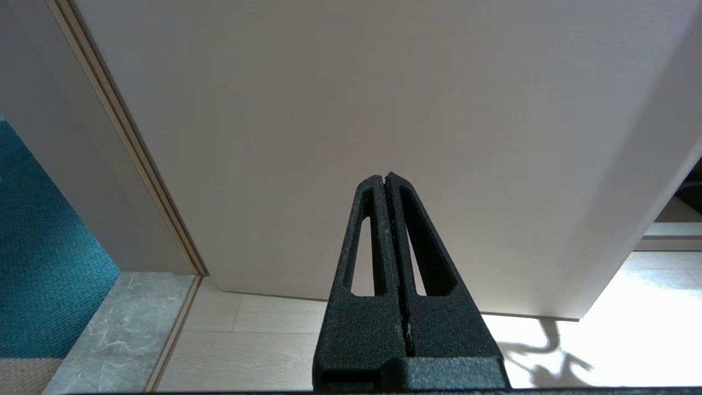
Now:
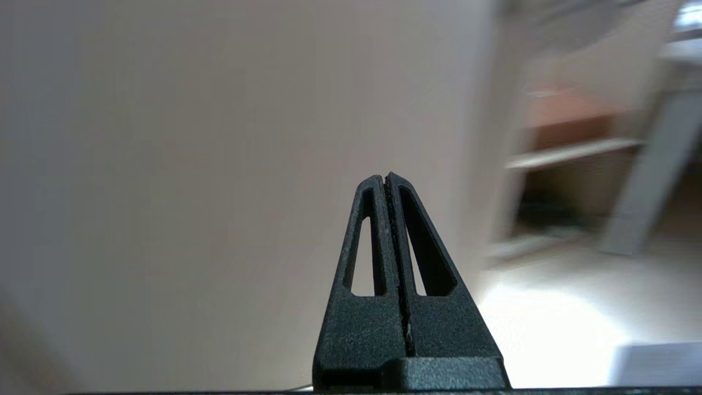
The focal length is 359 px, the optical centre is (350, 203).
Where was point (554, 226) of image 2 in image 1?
out of view
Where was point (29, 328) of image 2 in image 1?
[175, 157]
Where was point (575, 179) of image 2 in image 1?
out of view
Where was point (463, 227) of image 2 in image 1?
[639, 168]
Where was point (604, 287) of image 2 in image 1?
out of view
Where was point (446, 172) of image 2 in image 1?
[646, 80]
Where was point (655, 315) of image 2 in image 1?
out of view
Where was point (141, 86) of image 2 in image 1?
out of view
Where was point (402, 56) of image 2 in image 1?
out of view
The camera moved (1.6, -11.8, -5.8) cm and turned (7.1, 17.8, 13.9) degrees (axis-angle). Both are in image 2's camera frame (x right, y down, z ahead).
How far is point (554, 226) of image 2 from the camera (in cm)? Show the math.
In image 1: out of view, so can't triangulate
Depth ≈ 131.0 cm
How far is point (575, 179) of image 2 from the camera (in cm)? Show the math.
In image 1: out of view, so can't triangulate
Depth ≈ 131.0 cm
